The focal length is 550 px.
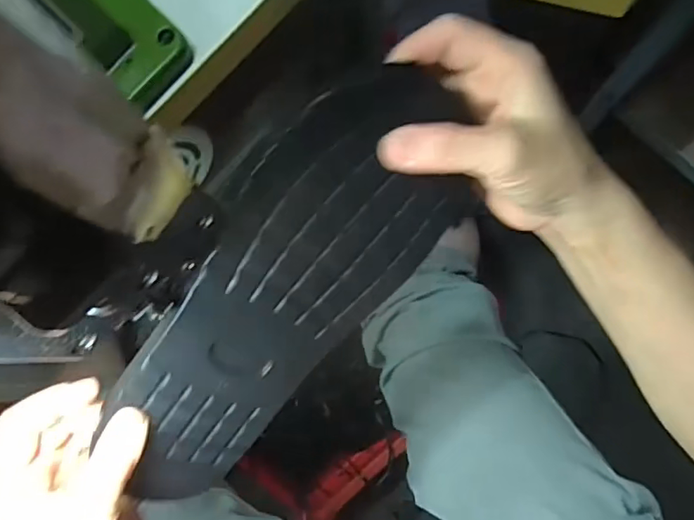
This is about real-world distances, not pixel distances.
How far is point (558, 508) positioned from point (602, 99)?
0.52 meters

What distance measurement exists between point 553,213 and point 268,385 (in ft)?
0.57

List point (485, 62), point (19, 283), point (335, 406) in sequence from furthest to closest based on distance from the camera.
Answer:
point (335, 406) > point (485, 62) > point (19, 283)

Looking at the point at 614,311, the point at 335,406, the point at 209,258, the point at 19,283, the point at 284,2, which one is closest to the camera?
the point at 19,283

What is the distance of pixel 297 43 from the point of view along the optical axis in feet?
1.59

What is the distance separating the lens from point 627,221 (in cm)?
29.4

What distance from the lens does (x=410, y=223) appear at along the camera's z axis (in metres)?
0.29

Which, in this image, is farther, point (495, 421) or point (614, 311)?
point (495, 421)

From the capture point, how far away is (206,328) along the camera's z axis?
26.0 cm

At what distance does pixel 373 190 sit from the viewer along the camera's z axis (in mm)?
277

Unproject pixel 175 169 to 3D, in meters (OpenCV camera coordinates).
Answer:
(-0.047, -0.024, 0.148)

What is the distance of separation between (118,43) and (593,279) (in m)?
0.36

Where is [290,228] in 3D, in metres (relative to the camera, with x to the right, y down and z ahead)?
(-0.027, -0.014, 0.259)

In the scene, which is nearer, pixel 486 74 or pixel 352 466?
pixel 486 74

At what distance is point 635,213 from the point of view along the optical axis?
0.965 ft

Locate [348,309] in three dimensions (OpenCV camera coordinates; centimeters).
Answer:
(0.0, 2.7, 29.0)

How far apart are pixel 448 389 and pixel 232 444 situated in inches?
12.00

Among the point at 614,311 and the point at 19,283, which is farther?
the point at 614,311

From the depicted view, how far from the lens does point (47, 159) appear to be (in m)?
0.10

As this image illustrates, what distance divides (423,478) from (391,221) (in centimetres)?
35.2

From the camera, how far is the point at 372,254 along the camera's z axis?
28.7 centimetres

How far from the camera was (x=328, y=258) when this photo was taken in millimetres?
274

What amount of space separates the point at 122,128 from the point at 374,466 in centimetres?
85.5
